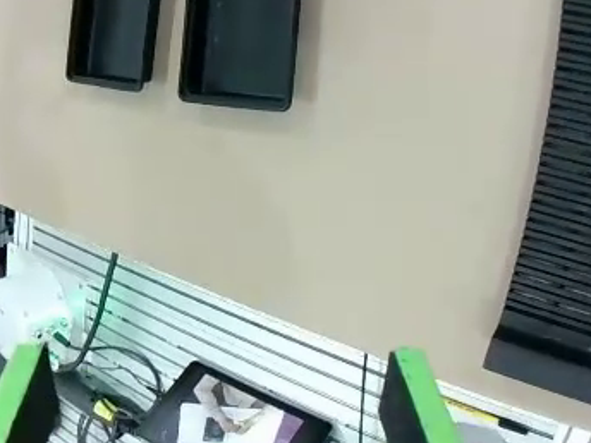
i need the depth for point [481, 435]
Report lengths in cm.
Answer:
70.4
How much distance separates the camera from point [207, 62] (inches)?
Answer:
26.1
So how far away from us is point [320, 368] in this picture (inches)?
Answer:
31.8
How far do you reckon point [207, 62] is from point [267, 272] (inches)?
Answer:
9.5
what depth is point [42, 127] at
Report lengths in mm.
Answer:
822
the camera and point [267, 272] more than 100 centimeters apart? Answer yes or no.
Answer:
no
